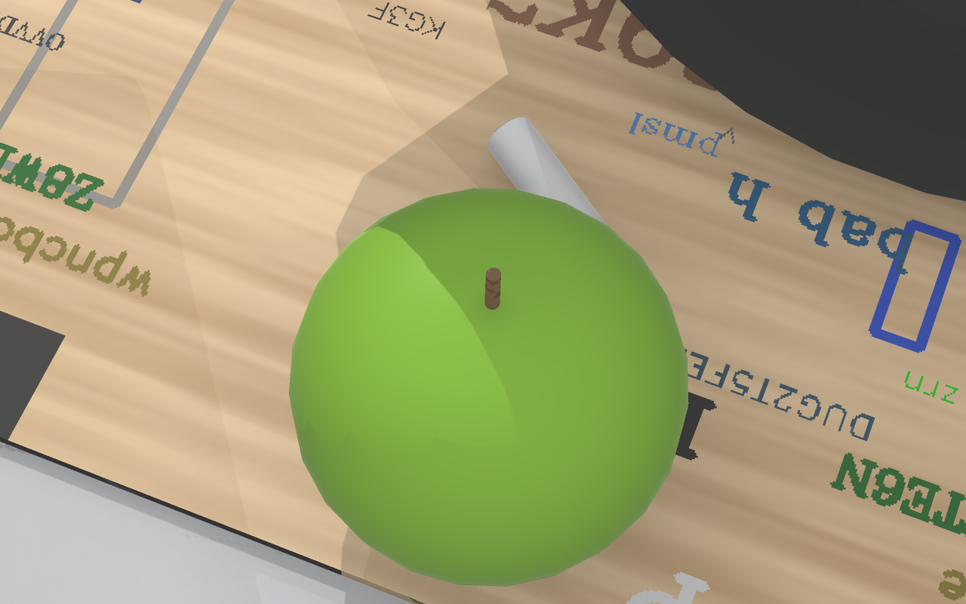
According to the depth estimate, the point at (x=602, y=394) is 0.339m from the camera.
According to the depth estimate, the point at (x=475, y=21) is 0.445m from the camera.
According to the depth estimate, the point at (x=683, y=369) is 0.360m from the camera.
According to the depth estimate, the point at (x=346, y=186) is 0.426m from the camera.
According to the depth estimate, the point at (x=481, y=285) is 0.341m from the camera.
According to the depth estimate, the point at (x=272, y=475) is 0.396m from the camera.
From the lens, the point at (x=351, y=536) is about 0.391m away.
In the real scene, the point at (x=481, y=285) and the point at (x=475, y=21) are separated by 0.119m, point to point.
